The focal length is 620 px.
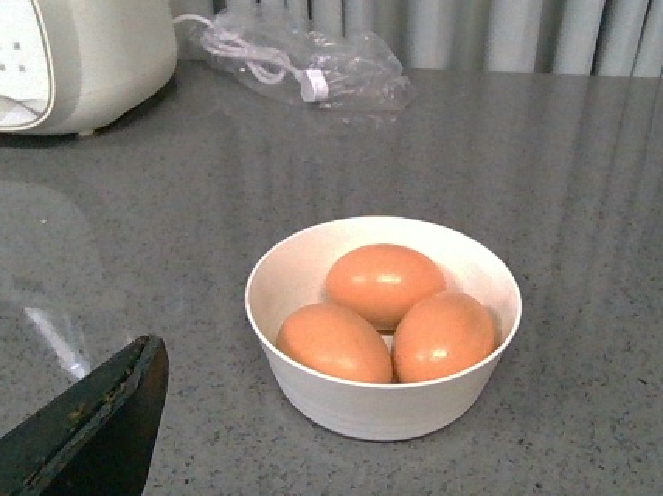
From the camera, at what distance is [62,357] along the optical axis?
12.04 inches

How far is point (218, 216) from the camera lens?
0.420 metres

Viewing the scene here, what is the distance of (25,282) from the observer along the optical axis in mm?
358

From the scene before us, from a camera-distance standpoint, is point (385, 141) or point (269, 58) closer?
point (385, 141)

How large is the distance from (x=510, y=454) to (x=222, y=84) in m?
0.506

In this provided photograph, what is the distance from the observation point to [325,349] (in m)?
0.248

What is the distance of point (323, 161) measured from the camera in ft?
1.614

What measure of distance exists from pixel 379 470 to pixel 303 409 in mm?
39

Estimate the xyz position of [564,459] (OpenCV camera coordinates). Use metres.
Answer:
(0.095, 0.086, 0.251)

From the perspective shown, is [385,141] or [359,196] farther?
[385,141]

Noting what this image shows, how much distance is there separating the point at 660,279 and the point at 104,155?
0.413m

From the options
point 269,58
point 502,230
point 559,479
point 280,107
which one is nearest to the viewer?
point 559,479

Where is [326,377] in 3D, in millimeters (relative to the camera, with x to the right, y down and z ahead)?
(-1, 47, 227)

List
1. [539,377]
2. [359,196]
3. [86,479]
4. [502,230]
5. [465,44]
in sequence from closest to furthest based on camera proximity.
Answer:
[86,479]
[539,377]
[502,230]
[359,196]
[465,44]

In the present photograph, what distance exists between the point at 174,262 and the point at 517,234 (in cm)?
21.6

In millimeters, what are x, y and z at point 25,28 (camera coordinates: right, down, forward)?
(-217, -156, 439)

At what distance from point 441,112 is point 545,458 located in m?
0.398

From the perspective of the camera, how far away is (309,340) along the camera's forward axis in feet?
0.831

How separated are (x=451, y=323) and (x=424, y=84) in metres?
0.453

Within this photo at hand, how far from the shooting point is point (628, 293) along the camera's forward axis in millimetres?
342

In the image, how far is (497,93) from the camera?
62.8 cm

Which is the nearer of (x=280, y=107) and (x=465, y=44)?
(x=280, y=107)

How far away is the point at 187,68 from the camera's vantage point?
2.248 feet
